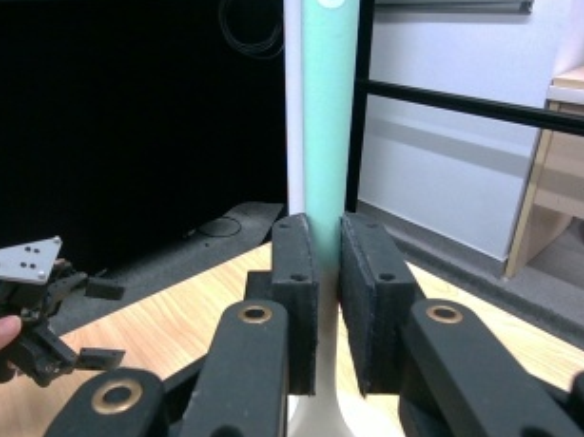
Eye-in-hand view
Depth reading at pixel (198, 303) (meters)? No need to be exact. Answer: approximately 0.6 metres
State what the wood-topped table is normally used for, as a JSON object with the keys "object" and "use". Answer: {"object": "wood-topped table", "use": "supporting items or providing a work surface"}
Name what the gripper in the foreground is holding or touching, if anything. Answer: A teal and white handle
By how much does the camera's distance to pixel (415, 31) exceed its distance to the teal handle at (328, 118) (meters)? No need to be exact. Answer: approximately 1.4 metres
Between the teal handle at (328, 118) and pixel (134, 35), what's the distance (meters)? No need to be exact. Answer: approximately 1.5 metres
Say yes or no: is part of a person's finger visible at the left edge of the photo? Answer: Yes, a fingertip is visible.
